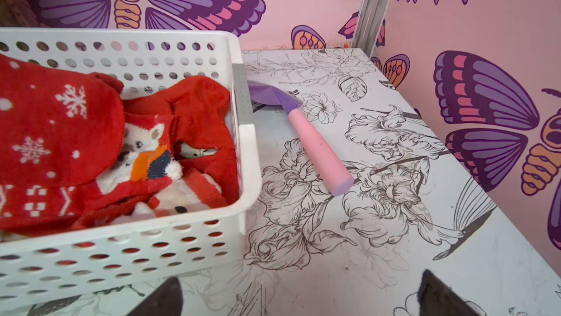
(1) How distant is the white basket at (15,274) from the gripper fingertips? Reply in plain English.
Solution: Right now, the white basket at (15,274) is 0.144 metres from the gripper tips.
